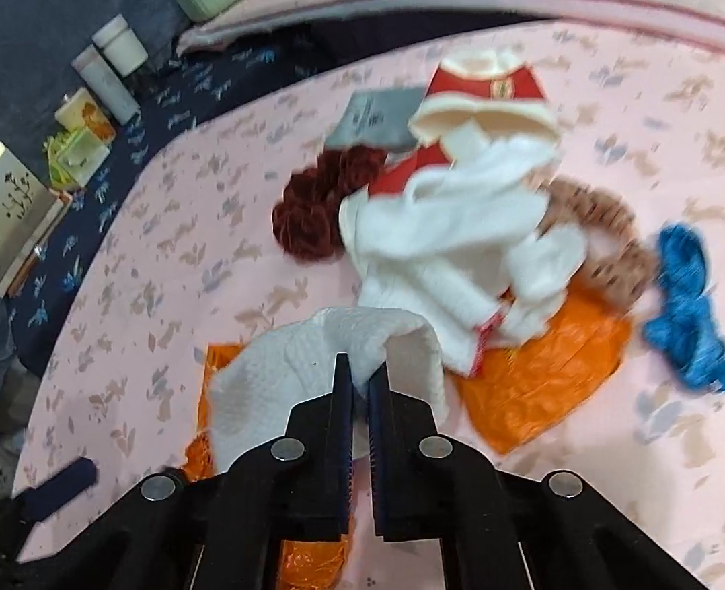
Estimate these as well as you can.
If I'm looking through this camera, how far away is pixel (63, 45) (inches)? Approximately 22.3 inches.
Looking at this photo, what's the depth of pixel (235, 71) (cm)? Approximately 60.1 centimetres.
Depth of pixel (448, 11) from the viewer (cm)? Approximately 36.7 centimetres.
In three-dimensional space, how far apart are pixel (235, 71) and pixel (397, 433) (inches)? Approximately 27.0 inches.
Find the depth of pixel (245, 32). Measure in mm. Approximately 593 millimetres.
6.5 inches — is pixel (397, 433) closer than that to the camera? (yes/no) Yes.
